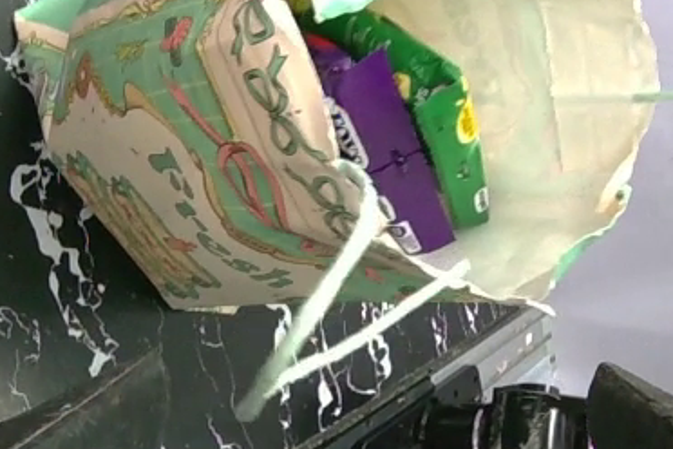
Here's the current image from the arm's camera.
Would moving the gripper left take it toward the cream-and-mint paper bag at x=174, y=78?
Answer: yes
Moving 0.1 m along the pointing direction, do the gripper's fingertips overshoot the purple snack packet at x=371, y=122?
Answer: no
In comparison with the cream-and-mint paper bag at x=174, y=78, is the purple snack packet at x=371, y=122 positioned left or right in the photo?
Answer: right
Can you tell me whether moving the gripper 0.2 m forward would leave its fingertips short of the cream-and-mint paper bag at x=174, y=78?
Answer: no
